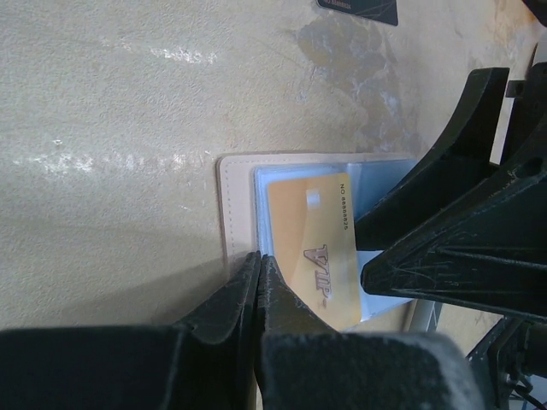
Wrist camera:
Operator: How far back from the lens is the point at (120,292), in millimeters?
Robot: 117 mm.
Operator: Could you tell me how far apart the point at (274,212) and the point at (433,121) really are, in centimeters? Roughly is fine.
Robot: 19 cm.
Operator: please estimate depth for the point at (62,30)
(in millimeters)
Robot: 104 mm.
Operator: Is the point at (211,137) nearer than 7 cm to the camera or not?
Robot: No.
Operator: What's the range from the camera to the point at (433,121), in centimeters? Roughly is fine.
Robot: 27 cm.
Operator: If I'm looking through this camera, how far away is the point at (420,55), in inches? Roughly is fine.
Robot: 10 in.
